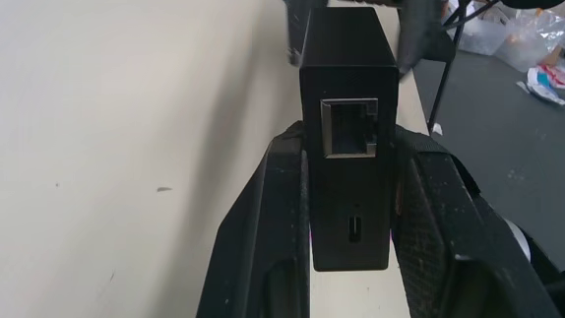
The overall length of the small black box at column 348, row 72 works out to 7.0 cm.
For the small black box at column 348, row 72, the width is 1.8 cm.
